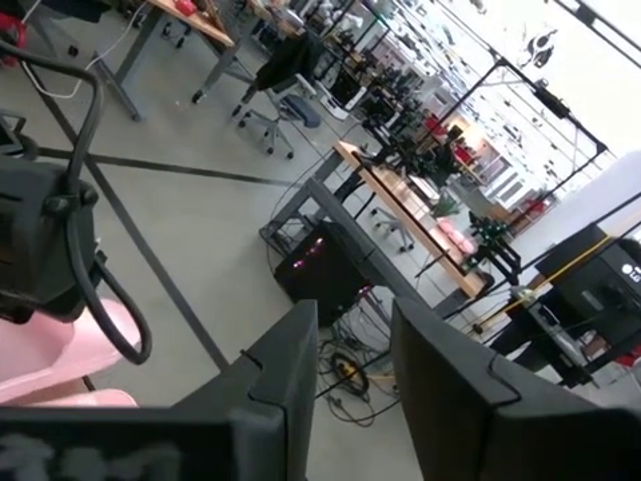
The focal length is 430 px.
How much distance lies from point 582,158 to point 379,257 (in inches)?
60.27

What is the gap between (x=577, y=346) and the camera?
7.429 feet

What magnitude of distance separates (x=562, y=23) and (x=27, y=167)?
354.8 cm

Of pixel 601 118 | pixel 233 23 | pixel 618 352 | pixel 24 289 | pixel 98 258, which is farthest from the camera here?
pixel 233 23

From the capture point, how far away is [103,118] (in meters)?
2.617

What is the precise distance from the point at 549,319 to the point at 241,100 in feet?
11.298

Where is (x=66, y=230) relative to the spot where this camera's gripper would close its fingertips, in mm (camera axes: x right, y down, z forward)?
(-159, -25, 142)

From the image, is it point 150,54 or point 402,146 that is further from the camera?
point 150,54

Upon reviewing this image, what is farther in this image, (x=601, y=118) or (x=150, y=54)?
(x=150, y=54)

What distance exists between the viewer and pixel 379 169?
2.826 meters

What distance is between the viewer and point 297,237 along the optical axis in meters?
3.046

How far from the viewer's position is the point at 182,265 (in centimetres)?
217.3

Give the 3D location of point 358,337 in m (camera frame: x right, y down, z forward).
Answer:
(0.244, 0.625, 2.794)

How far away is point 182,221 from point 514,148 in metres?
2.276

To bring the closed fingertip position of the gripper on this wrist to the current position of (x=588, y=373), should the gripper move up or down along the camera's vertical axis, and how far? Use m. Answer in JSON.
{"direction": "down", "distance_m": 0.628}

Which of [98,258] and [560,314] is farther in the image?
[560,314]

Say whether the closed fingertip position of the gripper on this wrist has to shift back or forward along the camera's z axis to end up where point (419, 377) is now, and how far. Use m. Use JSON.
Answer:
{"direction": "back", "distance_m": 0.027}

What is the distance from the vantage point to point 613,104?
282.5cm

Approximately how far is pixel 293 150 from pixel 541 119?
8.469 feet

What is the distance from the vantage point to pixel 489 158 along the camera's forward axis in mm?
3097

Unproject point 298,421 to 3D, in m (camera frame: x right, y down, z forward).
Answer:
(-0.004, 0.030, 0.070)

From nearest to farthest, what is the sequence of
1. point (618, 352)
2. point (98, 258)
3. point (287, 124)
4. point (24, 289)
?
1. point (24, 289)
2. point (98, 258)
3. point (618, 352)
4. point (287, 124)

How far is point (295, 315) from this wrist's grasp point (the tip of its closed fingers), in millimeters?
21

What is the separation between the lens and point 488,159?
10.160 feet

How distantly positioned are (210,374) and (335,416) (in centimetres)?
73.9

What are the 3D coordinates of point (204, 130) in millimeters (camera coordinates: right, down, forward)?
(-957, -911, 3552)

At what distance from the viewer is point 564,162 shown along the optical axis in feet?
9.530
